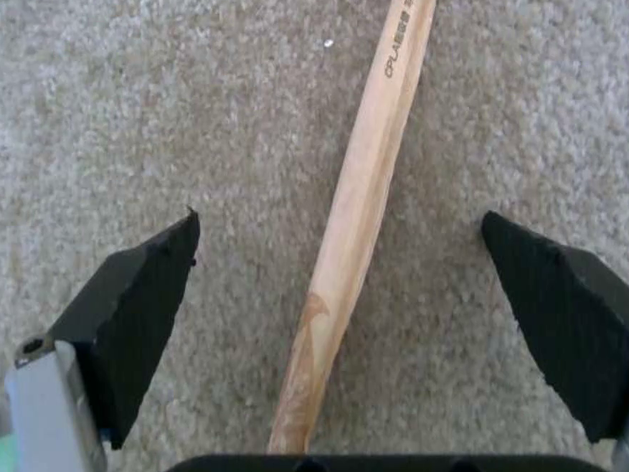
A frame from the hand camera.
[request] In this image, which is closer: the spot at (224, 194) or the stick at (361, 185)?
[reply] stick at (361, 185)
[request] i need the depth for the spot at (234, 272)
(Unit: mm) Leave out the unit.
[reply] 128
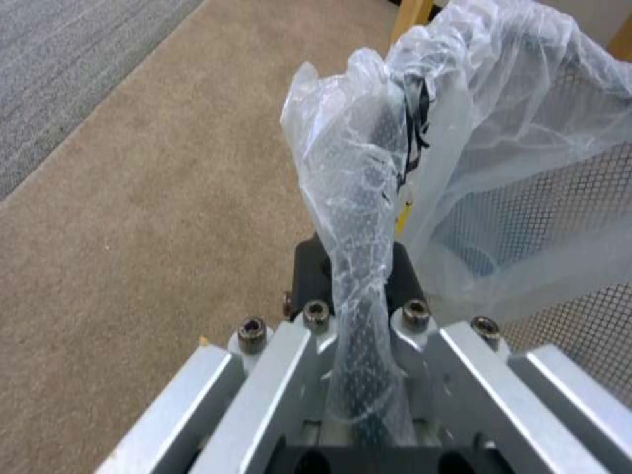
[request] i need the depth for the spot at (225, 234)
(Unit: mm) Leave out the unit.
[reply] 501
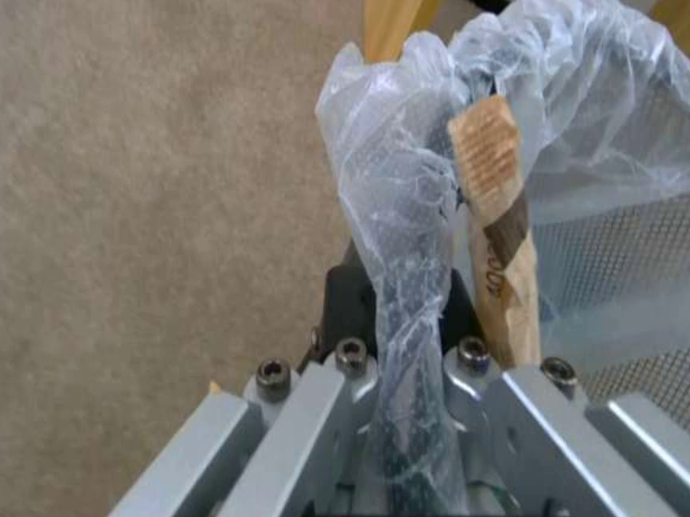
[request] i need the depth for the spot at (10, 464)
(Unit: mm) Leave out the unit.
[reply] 319
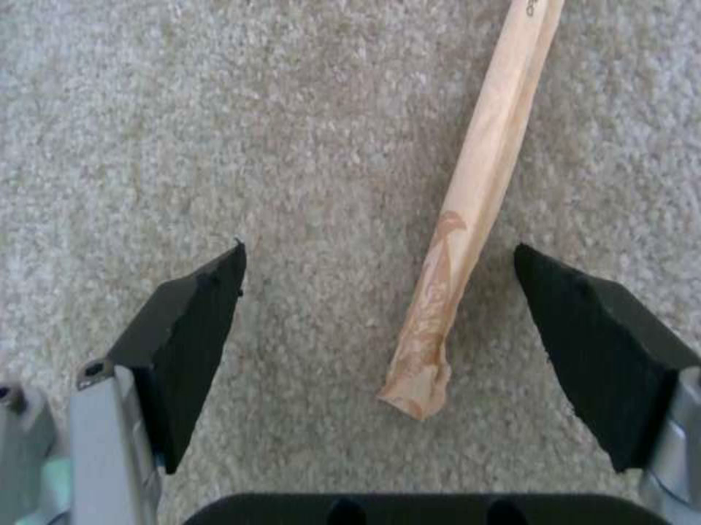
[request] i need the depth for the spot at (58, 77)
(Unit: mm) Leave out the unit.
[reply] 152
